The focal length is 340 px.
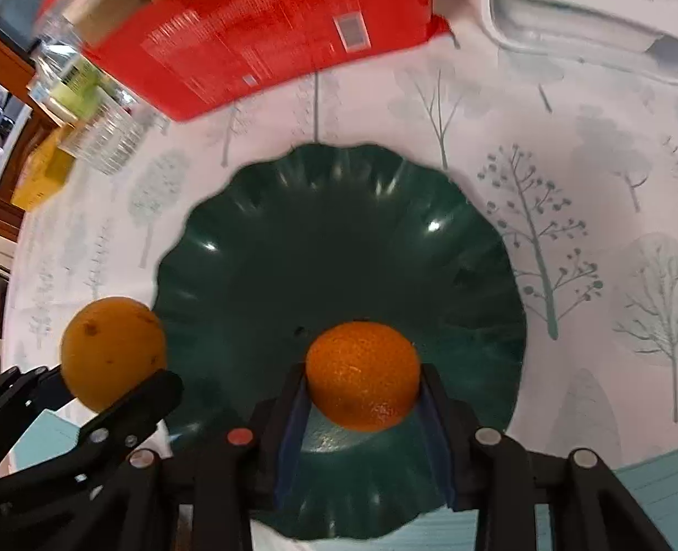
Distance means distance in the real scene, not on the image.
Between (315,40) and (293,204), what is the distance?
148mm

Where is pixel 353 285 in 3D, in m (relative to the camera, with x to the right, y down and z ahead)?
(0.009, 0.006, 0.196)

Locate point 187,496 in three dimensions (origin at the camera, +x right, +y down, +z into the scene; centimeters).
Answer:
(-3.7, 5.2, 6.1)

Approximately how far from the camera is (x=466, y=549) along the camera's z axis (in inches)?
5.51

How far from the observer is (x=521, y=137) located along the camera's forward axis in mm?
197

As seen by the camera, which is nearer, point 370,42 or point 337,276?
point 337,276

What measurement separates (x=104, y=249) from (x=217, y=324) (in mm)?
195

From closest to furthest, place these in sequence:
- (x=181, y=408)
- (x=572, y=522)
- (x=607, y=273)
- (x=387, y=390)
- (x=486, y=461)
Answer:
1. (x=572, y=522)
2. (x=486, y=461)
3. (x=387, y=390)
4. (x=607, y=273)
5. (x=181, y=408)

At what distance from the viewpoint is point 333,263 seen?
0.668ft

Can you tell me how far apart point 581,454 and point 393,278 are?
143mm

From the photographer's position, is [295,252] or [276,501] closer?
[276,501]

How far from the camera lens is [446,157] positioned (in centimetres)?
20.9

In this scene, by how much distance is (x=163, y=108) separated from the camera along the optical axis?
27.6cm

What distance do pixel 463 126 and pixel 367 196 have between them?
93 mm

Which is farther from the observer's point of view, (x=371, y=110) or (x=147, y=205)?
(x=147, y=205)

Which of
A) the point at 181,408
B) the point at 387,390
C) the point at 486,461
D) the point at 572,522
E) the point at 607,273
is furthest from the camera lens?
the point at 181,408

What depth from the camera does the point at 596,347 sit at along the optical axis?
150mm

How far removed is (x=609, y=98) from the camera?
7.19 inches

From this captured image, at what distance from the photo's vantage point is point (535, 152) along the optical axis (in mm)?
192

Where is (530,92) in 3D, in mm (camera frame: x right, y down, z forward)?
(148, -147, 204)

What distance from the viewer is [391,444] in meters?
0.17

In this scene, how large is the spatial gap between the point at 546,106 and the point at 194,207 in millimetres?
276

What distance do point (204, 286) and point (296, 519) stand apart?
16.4 cm
